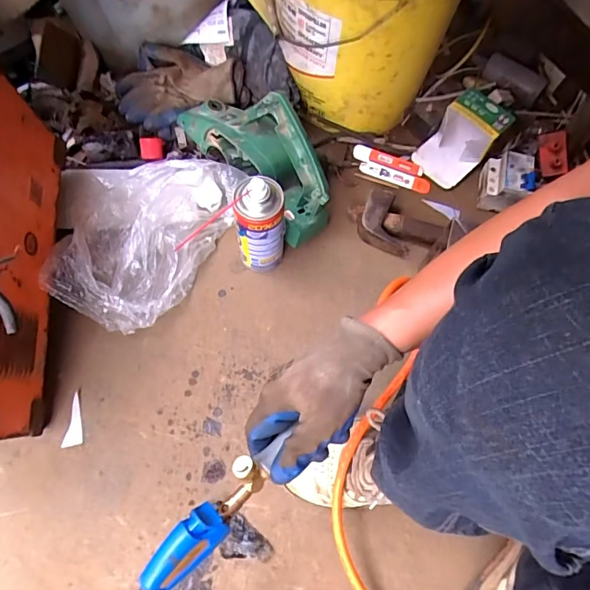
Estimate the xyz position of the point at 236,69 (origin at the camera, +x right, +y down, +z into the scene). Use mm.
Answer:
(-97, -376, 744)

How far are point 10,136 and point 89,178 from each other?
17.5cm

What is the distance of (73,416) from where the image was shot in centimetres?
59.5

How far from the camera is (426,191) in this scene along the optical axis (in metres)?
0.754

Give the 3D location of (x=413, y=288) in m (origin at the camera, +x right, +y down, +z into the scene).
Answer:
(0.105, -0.006, 0.395)

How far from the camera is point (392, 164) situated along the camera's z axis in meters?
0.765

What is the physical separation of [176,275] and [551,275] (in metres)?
0.574

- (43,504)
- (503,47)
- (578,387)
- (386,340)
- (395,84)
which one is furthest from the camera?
(503,47)

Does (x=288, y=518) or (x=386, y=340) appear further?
(x=288, y=518)

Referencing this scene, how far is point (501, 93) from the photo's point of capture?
2.451 feet

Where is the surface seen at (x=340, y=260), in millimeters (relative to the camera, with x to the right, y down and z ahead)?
(72, -55, 703)

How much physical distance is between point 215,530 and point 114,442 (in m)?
0.305

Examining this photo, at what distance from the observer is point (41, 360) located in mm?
577

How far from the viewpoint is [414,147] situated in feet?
2.565

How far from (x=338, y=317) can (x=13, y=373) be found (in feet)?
1.384

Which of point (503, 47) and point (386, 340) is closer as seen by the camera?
point (386, 340)

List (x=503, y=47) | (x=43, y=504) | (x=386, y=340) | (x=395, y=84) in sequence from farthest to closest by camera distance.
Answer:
1. (x=503, y=47)
2. (x=395, y=84)
3. (x=43, y=504)
4. (x=386, y=340)

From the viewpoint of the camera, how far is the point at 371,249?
71.3cm

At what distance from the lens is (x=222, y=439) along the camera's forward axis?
0.595m

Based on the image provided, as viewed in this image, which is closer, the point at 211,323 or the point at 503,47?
the point at 211,323

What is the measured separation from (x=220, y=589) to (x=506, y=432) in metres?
0.532

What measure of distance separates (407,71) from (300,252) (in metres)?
0.316

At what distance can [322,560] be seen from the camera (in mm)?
552
